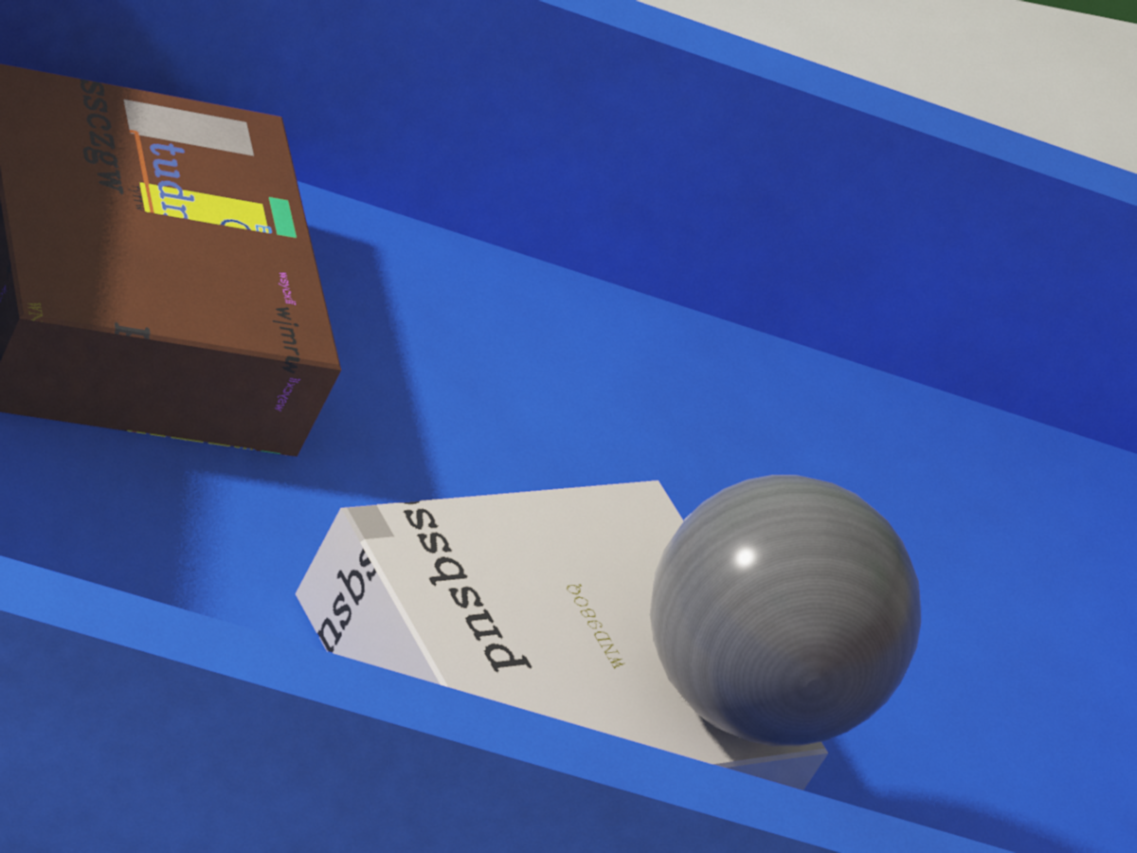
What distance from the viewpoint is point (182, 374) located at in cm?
87.6

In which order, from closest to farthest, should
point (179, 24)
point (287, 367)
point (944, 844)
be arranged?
1. point (944, 844)
2. point (287, 367)
3. point (179, 24)

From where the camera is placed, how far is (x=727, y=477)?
0.961m

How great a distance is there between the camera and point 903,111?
0.970 meters

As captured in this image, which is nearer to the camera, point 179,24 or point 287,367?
point 287,367

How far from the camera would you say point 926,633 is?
95.0 cm

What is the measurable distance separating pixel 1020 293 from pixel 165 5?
22.5 centimetres

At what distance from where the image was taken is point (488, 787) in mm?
760

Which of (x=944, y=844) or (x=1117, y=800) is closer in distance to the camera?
(x=944, y=844)

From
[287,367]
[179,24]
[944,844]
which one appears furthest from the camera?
[179,24]

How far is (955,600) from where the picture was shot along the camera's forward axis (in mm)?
963

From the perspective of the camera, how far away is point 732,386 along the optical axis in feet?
3.241

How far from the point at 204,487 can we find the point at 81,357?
41 mm

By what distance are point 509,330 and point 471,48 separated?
0.069 m

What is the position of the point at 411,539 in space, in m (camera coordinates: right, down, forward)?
(-0.033, 0.024, 0.854)

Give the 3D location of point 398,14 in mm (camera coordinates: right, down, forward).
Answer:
(-40, -96, 943)

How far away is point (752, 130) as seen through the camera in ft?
3.171

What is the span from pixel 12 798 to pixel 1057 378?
35.5 centimetres

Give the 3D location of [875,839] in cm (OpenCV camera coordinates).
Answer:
(5.9, 8.0, 78.0)

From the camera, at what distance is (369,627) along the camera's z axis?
2.779ft

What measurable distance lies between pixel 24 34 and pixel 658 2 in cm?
22.1

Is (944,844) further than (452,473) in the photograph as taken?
No

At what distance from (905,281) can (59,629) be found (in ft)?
1.075
